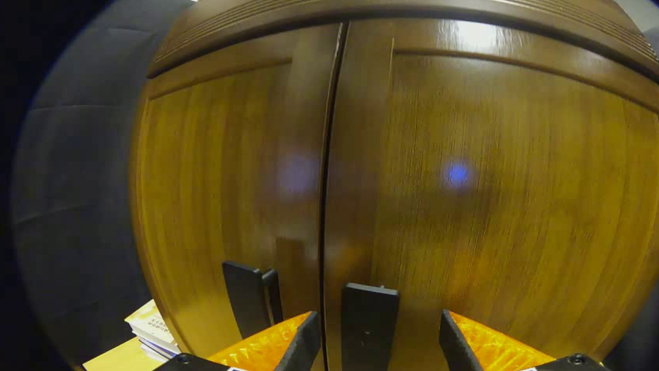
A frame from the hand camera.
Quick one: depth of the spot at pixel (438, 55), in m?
approximately 0.120 metres

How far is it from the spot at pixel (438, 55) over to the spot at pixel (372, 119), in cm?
approximately 6.1 centimetres

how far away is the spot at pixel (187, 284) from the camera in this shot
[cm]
approximately 23.0 centimetres

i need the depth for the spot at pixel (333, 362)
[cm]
approximately 16.6 centimetres

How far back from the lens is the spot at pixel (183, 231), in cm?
approximately 21.6 centimetres

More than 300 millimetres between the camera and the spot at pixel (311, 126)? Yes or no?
no

